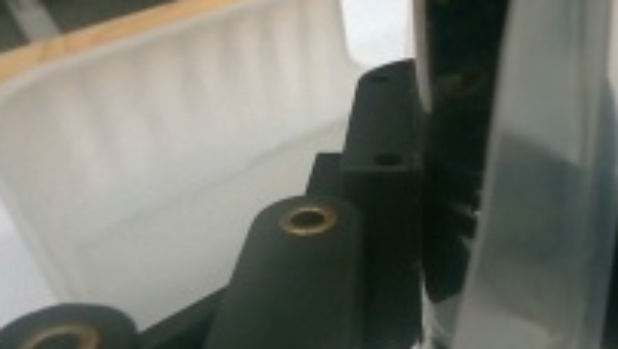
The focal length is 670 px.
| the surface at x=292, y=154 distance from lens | 0.24 meters |
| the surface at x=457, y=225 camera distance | 0.08 meters |
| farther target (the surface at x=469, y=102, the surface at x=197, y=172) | the surface at x=197, y=172 |
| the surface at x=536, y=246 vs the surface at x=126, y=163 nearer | the surface at x=536, y=246 |
